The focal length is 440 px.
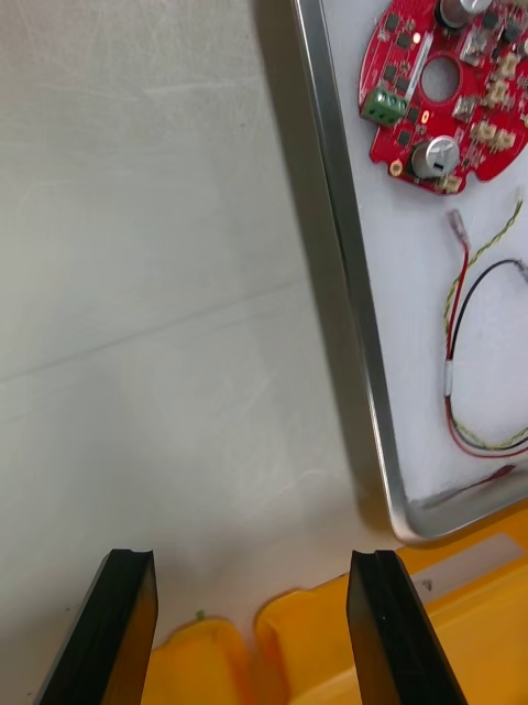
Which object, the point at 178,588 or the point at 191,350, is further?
the point at 178,588

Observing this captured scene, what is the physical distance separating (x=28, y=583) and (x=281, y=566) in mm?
150

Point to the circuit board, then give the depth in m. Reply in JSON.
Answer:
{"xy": [447, 95], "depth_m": 0.201}

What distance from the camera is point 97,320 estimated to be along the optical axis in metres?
0.199

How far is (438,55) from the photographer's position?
19.3cm

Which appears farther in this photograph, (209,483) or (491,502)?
(491,502)

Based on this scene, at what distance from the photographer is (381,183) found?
21.6 cm

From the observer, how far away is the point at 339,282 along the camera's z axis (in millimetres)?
229

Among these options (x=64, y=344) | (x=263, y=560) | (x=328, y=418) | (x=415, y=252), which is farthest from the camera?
(x=263, y=560)

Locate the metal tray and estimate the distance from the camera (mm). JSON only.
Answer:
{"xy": [344, 253], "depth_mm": 194}

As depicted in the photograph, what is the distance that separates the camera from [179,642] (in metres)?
0.273

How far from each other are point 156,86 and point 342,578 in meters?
0.312

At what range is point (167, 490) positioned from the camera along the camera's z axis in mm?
239

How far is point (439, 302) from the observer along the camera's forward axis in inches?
9.73

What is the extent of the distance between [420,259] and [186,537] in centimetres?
20.5

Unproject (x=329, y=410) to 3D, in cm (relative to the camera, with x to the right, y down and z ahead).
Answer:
(4.4, 3.4, 25.4)

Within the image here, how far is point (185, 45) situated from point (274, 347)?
0.140m

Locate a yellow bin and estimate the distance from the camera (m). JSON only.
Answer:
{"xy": [484, 639], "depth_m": 0.336}

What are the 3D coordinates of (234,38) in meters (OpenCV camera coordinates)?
(-0.008, -0.131, 0.179)

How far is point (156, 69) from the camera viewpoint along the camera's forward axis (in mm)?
175
